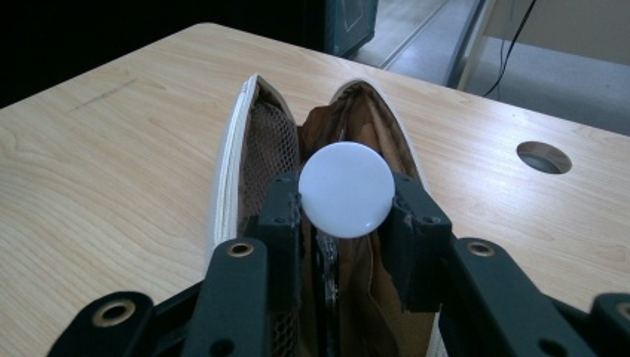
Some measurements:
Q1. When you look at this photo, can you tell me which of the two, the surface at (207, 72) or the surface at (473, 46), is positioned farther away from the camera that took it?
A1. My answer is the surface at (473, 46).

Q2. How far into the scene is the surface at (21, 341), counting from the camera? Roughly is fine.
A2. Approximately 20cm.

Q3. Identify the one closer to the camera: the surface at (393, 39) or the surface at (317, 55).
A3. It's the surface at (317, 55).

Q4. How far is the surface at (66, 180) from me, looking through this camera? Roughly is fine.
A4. Depth: 29cm.

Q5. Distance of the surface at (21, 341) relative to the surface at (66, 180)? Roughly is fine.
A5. Somewhere around 14cm.

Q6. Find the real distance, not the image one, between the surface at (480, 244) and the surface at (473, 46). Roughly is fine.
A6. Around 159cm, point to point.

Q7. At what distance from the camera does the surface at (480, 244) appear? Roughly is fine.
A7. Maybe 7cm.

